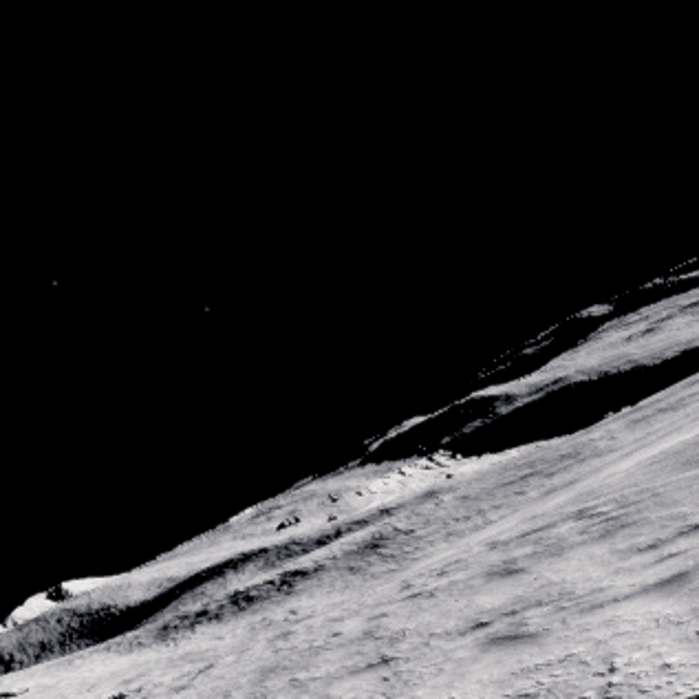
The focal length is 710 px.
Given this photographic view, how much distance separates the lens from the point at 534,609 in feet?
24.5

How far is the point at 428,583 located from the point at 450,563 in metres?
2.58

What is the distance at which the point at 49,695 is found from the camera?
4505 centimetres

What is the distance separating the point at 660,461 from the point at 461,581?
8.61 m

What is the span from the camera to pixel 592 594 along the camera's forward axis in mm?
6908

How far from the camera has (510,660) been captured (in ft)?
18.4

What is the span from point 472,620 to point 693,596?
3723 millimetres

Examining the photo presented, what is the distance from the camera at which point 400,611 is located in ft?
36.2

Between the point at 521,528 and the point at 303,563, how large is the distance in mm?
57078

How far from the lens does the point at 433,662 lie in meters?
7.02

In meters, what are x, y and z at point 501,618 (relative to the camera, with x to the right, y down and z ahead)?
(1.78, 3.16, 7.74)

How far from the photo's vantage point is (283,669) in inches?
419

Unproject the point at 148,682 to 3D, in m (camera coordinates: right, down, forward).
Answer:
(-10.46, 17.78, 36.43)

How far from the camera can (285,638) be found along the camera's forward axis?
15593 mm

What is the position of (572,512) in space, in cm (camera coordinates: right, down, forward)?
(490, 364, 1471)

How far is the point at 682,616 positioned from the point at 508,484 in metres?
59.6

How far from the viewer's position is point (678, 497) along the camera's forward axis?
10059mm
